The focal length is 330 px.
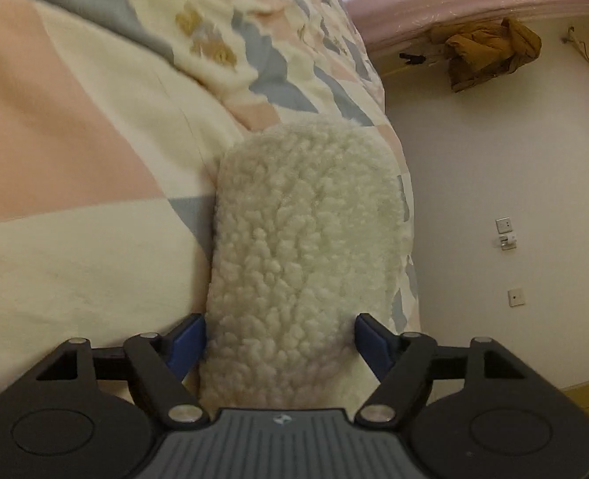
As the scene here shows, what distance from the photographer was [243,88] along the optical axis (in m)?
0.237

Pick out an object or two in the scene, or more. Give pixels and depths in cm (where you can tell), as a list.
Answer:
- quilt (68, 144): 9.1 cm
- cream fleece garment (301, 240)

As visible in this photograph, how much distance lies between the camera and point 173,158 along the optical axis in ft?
0.454

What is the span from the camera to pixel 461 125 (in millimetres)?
1845

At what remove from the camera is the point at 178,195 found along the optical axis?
134mm

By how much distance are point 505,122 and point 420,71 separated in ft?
2.206

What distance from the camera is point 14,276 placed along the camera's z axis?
65 mm

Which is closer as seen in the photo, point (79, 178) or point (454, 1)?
point (79, 178)

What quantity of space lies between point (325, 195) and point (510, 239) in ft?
6.079

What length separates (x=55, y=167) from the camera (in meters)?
0.085

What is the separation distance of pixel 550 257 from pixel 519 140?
746 millimetres

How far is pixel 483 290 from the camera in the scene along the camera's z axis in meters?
1.559

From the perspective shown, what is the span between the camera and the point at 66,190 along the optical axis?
8.7cm

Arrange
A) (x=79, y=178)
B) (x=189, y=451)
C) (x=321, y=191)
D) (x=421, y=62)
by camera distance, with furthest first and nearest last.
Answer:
(x=421, y=62)
(x=321, y=191)
(x=79, y=178)
(x=189, y=451)

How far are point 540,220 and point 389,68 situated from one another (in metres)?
1.358

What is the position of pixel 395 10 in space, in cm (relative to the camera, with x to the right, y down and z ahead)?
(63.1, -139.7, 158.3)

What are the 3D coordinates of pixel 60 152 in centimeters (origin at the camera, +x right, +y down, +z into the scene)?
(-7.9, -3.0, 8.8)

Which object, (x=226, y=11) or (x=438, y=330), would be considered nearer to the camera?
(x=226, y=11)
